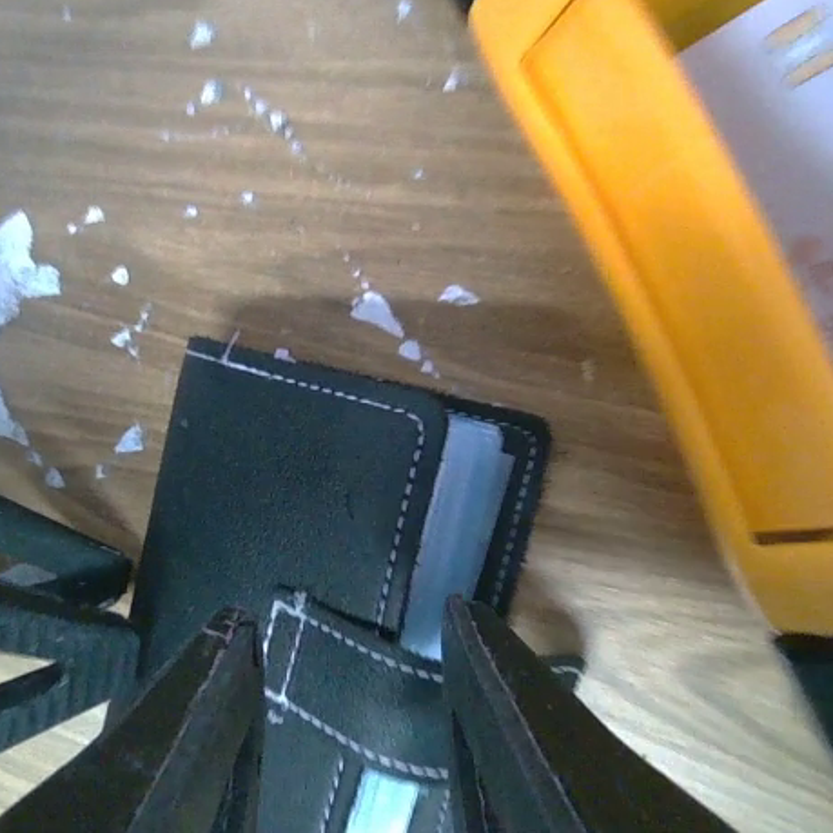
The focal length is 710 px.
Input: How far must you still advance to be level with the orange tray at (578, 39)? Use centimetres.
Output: Only counting the approach direction, the orange tray at (578, 39) is forward of the fingertip plane by 5.6 centimeters.
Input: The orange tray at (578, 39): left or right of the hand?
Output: The side of the gripper that the orange tray at (578, 39) is on is the right.
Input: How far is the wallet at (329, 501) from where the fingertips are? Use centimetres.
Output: The distance separating the wallet at (329, 501) from the fingertips is 4.2 centimeters.
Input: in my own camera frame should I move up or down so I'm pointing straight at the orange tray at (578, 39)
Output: For the fingers to point right at the orange tray at (578, 39), the wrist-cam view says move up.
